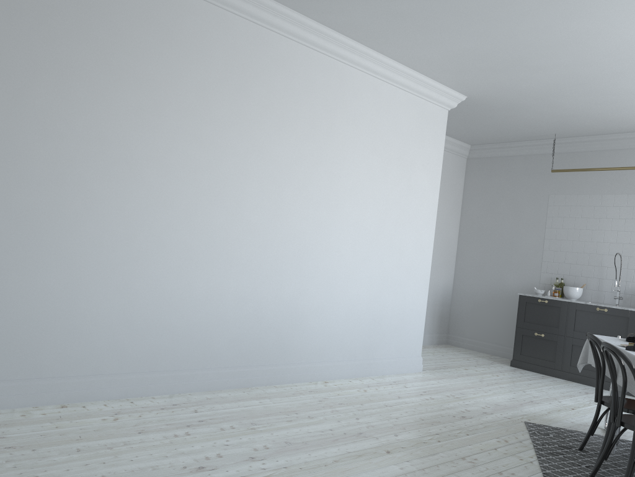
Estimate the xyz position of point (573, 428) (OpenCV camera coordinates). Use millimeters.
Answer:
(2230, 1651, 4794)

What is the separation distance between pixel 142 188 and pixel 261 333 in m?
1.69

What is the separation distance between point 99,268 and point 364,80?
3253mm

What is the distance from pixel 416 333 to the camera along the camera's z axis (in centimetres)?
649

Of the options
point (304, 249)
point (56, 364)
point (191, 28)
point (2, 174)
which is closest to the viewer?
point (2, 174)

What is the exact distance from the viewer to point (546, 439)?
434 cm

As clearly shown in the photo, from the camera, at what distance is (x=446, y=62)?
18.5ft

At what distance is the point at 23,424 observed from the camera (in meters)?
3.36

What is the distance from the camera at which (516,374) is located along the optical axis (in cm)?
716

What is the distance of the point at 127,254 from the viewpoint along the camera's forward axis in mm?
4112

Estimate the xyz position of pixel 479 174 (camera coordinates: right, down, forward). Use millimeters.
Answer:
(2697, -1067, 9145)

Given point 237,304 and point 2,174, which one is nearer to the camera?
point 2,174

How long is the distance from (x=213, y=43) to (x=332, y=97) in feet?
4.44

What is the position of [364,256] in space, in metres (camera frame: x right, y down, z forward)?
(0.50, 0.19, 5.82)

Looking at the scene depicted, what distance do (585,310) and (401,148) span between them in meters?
3.30

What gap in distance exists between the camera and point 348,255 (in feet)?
18.6

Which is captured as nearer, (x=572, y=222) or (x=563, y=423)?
(x=563, y=423)

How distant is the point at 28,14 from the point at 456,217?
7.16 m

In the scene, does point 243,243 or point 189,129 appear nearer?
point 189,129

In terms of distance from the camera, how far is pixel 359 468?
3.29 m

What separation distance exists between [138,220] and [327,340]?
2307 millimetres

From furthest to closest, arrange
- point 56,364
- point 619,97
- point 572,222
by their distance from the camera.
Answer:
point 572,222
point 619,97
point 56,364

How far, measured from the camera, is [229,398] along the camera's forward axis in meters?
4.47
